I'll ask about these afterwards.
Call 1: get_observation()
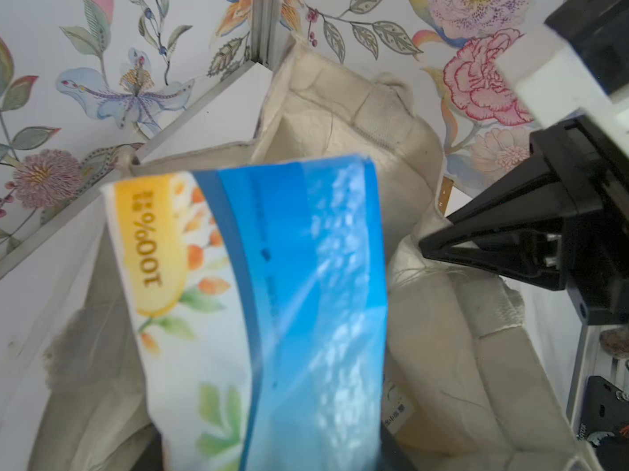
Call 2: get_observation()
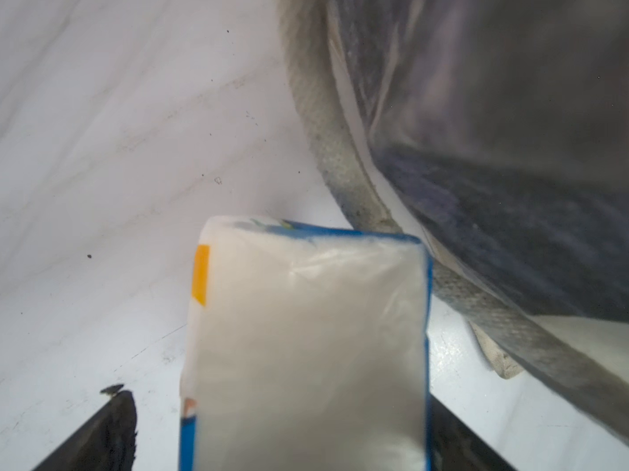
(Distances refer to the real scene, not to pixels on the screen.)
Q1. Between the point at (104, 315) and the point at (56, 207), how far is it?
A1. 74 millimetres

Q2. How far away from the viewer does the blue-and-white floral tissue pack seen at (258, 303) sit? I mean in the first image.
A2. 61 millimetres

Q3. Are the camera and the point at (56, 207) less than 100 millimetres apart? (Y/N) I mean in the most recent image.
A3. N

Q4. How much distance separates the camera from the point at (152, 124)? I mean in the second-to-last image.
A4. 487 millimetres

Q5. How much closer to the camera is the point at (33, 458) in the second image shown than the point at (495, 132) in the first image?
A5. 368 millimetres

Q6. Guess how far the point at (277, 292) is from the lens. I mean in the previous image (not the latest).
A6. 62 millimetres

